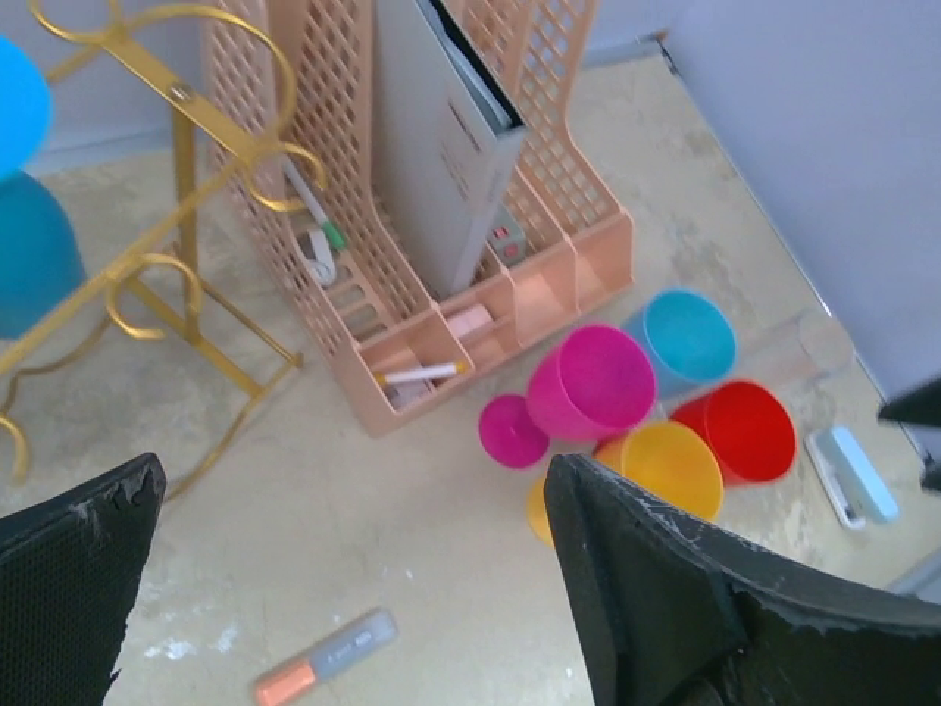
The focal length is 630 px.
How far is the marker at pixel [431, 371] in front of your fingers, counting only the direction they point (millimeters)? 279 mm
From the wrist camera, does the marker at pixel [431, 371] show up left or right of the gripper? Right
